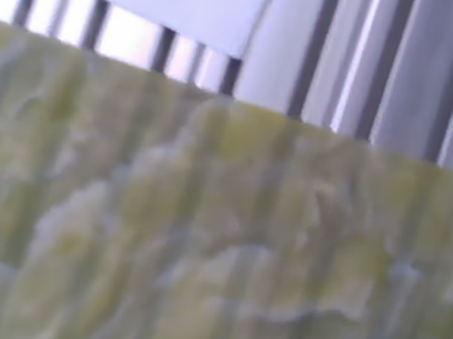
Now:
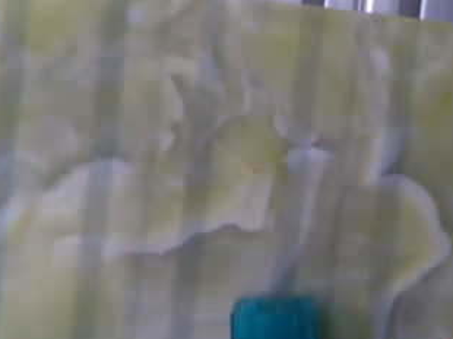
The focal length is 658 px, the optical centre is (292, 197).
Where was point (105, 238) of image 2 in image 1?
[242, 304]
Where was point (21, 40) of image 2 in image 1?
[212, 146]
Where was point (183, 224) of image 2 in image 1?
[301, 303]
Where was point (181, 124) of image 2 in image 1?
[316, 230]
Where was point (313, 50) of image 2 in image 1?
[423, 194]
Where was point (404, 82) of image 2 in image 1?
out of view
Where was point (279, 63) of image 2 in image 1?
[396, 199]
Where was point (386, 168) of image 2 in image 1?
out of view
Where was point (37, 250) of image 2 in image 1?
[190, 302]
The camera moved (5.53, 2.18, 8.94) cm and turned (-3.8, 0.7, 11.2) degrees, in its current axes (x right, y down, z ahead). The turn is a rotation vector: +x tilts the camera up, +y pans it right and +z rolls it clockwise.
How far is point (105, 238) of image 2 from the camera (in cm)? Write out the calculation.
Same point in image 1: (242, 304)
Lens distortion: small
Corrected for the turn = (242, 304) rotated by (3.8, -0.7, -11.2) degrees = (252, 268)
Parallax in x = 252 - 105 = 147 px
Pixels from centre = 252 - 292 = -40 px
Depth = (focal length * move right - pixels from centre * move ahead) / parallax = (658 * 5.53 - (-40) * 8.94) / 147 = (3638.74 - (-357.6)) / 147 = 3996.34 / 147 = 27.2 cm
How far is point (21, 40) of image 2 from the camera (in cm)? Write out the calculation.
Same point in image 1: (212, 146)
Lens distortion: small
Corrected for the turn = (212, 146) rotated by (3.8, -0.7, -11.2) degrees = (191, 119)
Parallax in x = 191 - 21 = 170 px
Pixels from centre = 191 - 292 = -101 px
Depth = (focal length * move right - pixels from centre * move ahead) / parallax = (658 * 5.53 - (-101) * 8.94) / 170 = (3638.74 - (-902.94)) / 170 = 4541.68 / 170 = 26.7 cm
